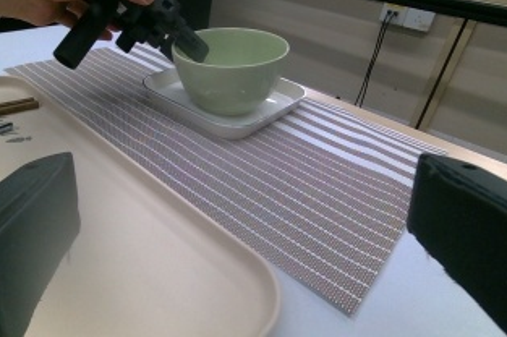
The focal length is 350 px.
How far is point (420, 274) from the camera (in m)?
0.222
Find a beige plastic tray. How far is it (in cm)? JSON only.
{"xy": [157, 276], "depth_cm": 20.1}
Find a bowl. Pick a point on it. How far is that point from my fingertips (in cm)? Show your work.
Where the fingertips would meet: pixel (239, 162), depth ≈ 11.2 cm
Bowl: pixel (230, 81), depth ≈ 32.9 cm
Forward = object depth − fingertip depth = 32.9 − 11.2 = 21.7 cm
Right of the fingertips ≈ 0.9 cm
Down from the fingertips ≈ -6.3 cm
Straight-line distance = √(forward² + right² + down²) = √(21.7² + 0.9² + (-6.3)²) = 22.6 cm
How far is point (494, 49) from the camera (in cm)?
117.9
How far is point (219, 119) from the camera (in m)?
0.365
